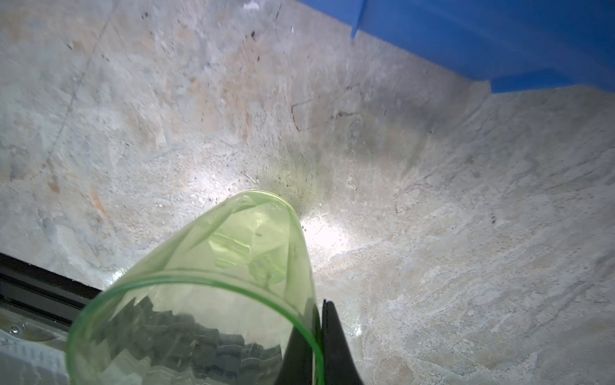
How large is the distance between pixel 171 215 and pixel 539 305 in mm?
345

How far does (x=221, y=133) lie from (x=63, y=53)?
0.438ft

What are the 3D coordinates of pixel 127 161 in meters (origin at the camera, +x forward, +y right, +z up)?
(0.189, -0.165, 0.023)

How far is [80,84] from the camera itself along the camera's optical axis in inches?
6.88

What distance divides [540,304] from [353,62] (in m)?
0.257

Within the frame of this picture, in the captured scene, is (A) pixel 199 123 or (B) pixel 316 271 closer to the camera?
(A) pixel 199 123

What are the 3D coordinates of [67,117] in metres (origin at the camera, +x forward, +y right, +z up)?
(0.183, -0.210, 0.057)

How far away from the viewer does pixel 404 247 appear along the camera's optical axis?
0.626 ft

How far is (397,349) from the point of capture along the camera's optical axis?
22.1cm

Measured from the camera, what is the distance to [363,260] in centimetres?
19.8

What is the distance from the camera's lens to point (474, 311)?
0.202m

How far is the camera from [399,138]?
0.547 ft

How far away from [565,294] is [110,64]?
0.421 metres

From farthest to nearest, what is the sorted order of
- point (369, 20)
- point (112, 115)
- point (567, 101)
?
point (112, 115) → point (567, 101) → point (369, 20)

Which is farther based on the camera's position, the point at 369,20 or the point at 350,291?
the point at 350,291

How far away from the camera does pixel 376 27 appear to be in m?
0.133

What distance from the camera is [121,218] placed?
206mm
